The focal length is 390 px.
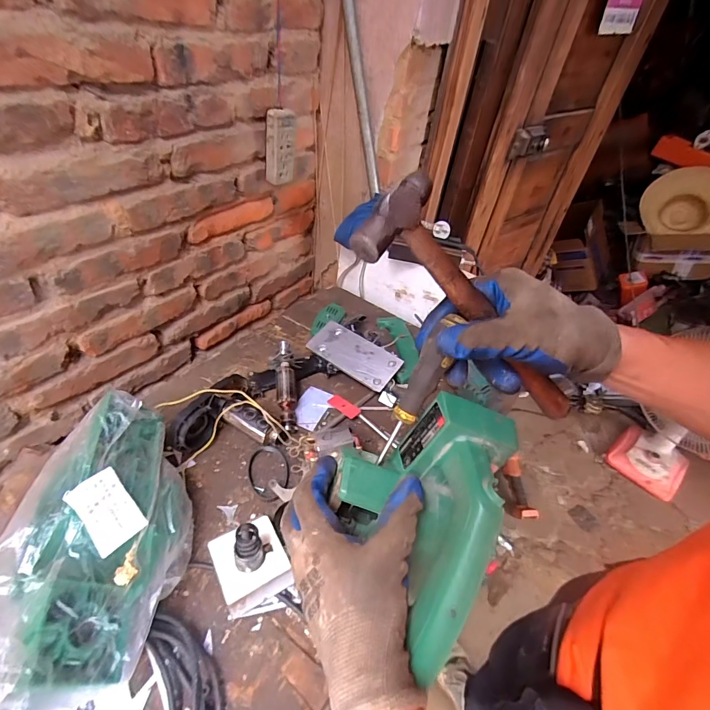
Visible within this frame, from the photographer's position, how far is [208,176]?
28.99 inches

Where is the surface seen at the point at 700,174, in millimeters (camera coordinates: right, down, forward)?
(1628, -853, 1843)

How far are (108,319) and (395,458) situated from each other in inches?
24.34

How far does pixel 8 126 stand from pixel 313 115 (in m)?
0.59

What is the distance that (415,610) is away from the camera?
0.904ft

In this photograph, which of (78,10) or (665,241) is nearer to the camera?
(78,10)

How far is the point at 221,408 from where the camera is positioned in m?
0.59

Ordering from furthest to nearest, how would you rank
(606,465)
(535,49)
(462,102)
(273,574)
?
(606,465)
(462,102)
(535,49)
(273,574)

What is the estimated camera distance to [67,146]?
546 millimetres

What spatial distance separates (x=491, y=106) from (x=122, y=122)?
0.84 meters

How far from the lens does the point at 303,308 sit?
852 millimetres

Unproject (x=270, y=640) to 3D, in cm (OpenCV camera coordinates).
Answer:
(-9.0, 30.7, 42.0)

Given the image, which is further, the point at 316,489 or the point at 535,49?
the point at 535,49

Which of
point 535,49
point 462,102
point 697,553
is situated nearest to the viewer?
point 697,553

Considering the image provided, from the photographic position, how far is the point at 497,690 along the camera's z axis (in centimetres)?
78.3

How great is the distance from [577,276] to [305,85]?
1742mm

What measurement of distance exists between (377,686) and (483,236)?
110.5 centimetres

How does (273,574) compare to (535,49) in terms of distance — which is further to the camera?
(535,49)

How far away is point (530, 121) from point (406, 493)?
1.01 metres

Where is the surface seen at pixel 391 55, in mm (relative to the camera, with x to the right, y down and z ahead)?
(73, -594, 776)

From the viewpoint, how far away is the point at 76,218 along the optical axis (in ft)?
1.93

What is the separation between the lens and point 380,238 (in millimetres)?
255

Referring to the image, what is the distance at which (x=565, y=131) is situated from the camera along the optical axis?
3.629 ft
